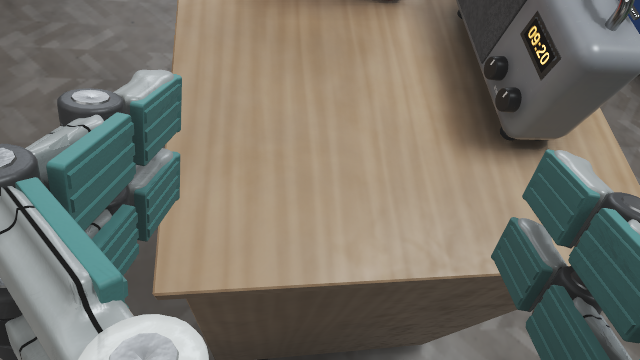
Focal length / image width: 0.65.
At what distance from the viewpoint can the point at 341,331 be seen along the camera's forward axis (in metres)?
0.74

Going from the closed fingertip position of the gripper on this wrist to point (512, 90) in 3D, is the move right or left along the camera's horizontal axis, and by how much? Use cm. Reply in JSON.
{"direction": "right", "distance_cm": 19.9}

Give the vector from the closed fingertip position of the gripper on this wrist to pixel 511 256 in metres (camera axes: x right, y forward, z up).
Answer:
(0.056, -0.002, -0.029)

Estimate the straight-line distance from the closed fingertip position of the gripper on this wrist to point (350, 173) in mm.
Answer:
309

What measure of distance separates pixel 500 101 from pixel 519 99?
2.0 cm

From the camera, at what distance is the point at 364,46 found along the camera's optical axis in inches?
21.81

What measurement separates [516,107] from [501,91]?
0.02m

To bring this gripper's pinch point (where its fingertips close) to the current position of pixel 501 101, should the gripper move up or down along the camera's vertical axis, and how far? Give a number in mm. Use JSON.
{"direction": "up", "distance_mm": 85}

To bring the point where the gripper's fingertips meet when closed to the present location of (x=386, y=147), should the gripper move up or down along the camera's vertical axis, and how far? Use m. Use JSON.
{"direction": "up", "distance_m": 0.035}

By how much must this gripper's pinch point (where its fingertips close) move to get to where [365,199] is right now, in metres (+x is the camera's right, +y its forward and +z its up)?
(0.037, 0.296, -0.023)

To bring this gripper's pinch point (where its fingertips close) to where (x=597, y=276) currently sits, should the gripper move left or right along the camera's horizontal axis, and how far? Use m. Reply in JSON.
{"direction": "right", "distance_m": 0.059}

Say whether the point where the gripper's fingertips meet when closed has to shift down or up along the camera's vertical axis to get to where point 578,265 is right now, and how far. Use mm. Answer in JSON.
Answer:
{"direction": "down", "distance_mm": 25}

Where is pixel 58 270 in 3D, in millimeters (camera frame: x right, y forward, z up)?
(-38, 61, -13)

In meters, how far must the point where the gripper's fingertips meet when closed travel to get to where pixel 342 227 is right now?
0.28

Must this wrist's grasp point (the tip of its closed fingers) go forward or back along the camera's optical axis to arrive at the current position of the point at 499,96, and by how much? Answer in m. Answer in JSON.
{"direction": "forward", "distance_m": 0.324}

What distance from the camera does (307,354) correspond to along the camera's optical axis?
1024mm

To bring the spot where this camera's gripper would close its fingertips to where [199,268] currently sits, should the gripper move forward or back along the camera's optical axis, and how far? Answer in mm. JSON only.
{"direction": "forward", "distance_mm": 233}

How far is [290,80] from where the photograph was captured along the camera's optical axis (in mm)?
505

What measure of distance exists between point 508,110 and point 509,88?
2.4cm

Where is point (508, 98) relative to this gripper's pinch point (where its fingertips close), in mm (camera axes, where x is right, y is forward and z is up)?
(194, 309, 86)
